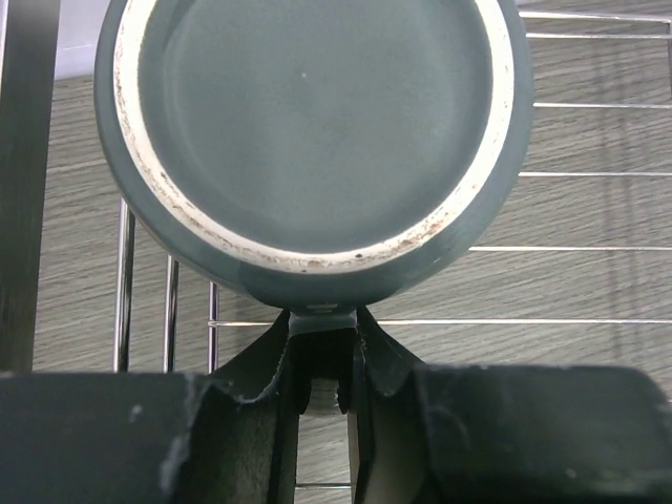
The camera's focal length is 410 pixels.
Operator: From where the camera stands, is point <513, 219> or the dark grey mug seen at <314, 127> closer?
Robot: It looks like the dark grey mug seen at <314, 127> is nearer.
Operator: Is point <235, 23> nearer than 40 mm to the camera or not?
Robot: no
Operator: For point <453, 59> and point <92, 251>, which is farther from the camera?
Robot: I'd go with point <92, 251>.
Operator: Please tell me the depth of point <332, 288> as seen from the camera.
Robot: 86 mm or so.
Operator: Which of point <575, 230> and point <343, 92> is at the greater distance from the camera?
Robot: Point <575, 230> is further.
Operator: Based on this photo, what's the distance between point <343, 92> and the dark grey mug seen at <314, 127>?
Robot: It's about 10 mm.
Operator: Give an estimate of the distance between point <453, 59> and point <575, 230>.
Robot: Close to 138 mm.
